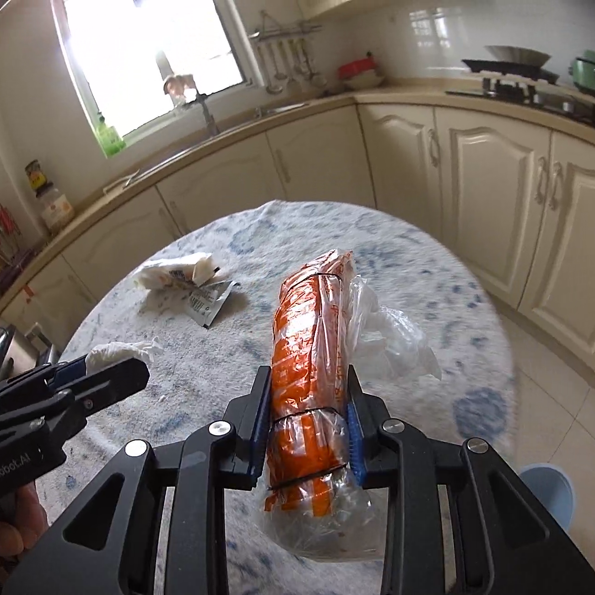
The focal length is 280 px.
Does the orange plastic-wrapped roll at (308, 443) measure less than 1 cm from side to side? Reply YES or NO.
NO
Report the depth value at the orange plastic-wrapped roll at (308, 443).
86 mm
